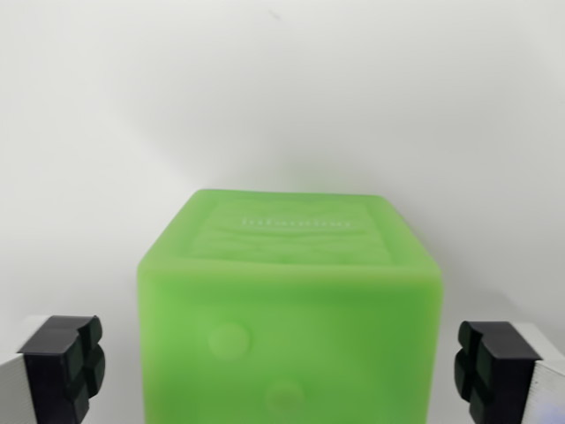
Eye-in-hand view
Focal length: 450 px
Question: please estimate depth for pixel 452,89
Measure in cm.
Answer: 11.9 cm

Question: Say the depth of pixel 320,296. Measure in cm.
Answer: 7.5 cm

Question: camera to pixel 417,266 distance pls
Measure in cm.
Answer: 7.9 cm

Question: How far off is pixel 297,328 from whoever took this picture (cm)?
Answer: 7.6 cm

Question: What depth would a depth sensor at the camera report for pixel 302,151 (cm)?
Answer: 12.3 cm

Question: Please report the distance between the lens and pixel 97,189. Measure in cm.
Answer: 12.6 cm

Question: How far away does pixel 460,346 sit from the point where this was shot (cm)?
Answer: 13.9 cm

